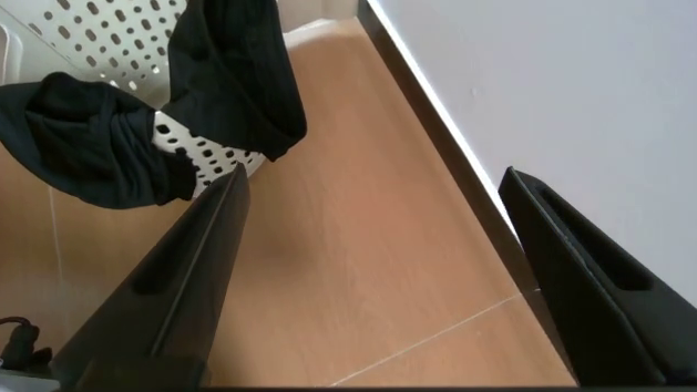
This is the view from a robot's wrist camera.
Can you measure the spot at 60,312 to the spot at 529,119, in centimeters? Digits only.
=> 89.8
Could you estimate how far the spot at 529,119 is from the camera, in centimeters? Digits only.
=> 55.9
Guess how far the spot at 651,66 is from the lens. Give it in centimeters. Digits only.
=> 37.2
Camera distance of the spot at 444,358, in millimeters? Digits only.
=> 663
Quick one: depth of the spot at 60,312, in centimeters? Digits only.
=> 67.0
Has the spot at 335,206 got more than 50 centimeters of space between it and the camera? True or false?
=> true
